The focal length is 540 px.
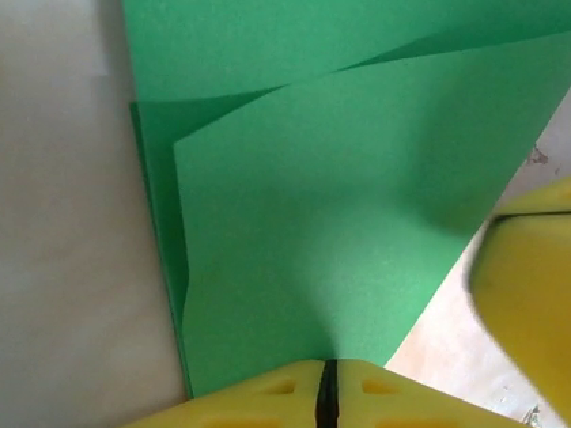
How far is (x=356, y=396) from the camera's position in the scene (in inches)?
2.99

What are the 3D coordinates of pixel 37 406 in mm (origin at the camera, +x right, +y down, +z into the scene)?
(-30, 23, 67)

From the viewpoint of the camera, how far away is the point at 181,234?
0.221 feet

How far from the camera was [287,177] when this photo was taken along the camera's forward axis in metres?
0.072

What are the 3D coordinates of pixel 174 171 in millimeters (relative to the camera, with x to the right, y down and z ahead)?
(-13, -5, 64)

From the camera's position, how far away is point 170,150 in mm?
63

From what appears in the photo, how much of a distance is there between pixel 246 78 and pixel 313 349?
4.7cm

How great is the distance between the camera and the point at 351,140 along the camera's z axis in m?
0.075

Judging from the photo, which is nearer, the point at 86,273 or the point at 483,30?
the point at 86,273

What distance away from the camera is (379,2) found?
71 mm

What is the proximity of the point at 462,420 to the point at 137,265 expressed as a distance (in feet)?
0.150

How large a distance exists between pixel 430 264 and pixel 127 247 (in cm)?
5.6

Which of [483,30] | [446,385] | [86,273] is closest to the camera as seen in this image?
[86,273]

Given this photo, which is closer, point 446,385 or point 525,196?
point 525,196

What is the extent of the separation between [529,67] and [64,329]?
86 mm

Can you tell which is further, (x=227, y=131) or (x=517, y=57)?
(x=517, y=57)

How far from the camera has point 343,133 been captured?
0.074 metres

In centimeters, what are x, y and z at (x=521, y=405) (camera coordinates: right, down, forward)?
(6.8, 5.5, 15.2)

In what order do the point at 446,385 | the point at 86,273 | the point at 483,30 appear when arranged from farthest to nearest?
1. the point at 446,385
2. the point at 483,30
3. the point at 86,273

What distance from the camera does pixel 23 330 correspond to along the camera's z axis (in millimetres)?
63

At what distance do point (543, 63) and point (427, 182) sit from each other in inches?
1.35

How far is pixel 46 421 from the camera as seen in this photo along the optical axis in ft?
0.225
